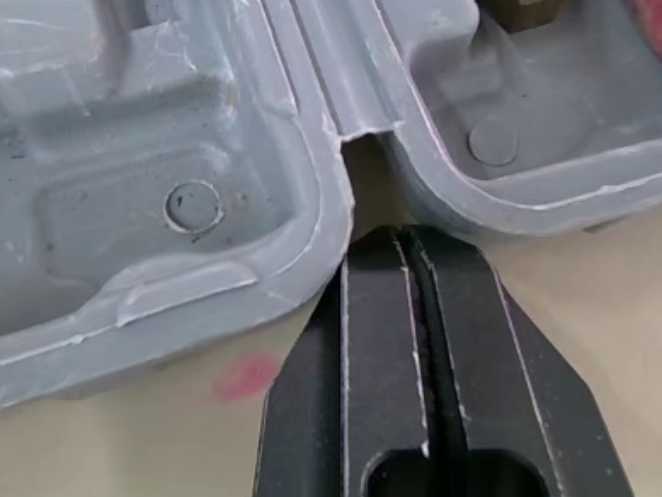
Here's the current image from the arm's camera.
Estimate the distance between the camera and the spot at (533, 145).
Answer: ~3.9 inches.
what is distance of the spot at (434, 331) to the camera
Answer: ~2.9 inches.
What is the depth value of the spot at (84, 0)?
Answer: ~3.7 inches.
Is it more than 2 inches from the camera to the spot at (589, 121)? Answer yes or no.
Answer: Yes.
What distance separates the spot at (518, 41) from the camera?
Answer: ~4.1 inches.
